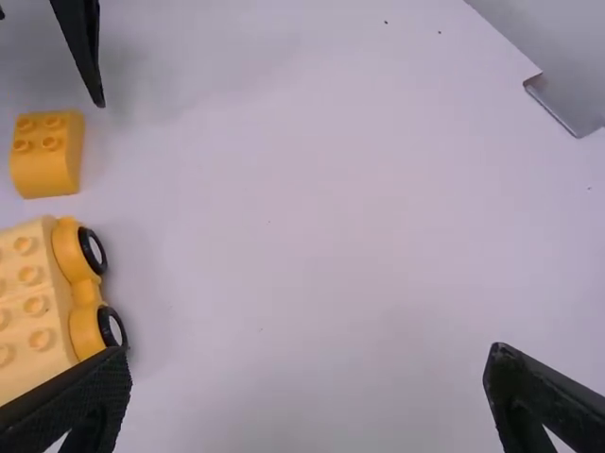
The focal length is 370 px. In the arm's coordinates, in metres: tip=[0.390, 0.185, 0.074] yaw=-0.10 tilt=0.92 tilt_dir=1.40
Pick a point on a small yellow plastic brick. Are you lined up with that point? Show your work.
Small yellow plastic brick: pixel (44, 159)
Spot straight below the gripper: (289, 391)
Offset right in the picture ≈ -0.149 m
Offset up in the picture ≈ 0.127 m
Picture right, in the arm's axes = (cos(yaw), sin(yaw)) = (cos(-0.10), sin(-0.10)) = (0.995, -0.100)
Picture up, in the arm's axes = (-sin(yaw), cos(yaw)) = (0.100, 0.995)
Move = offset right × picture right + offset up × picture up = -0.149 × (0.995, -0.100) + 0.127 × (0.100, 0.995) = (-0.136, 0.141) m
Goal = tip + move = (0.390, 0.185) + (-0.136, 0.141) = (0.254, 0.326) m
Distance to move = √((-0.136)² + 0.141²) = 0.196 m
Lined up (within 0.02 m)? 0.196 ≥ 0.02, so no
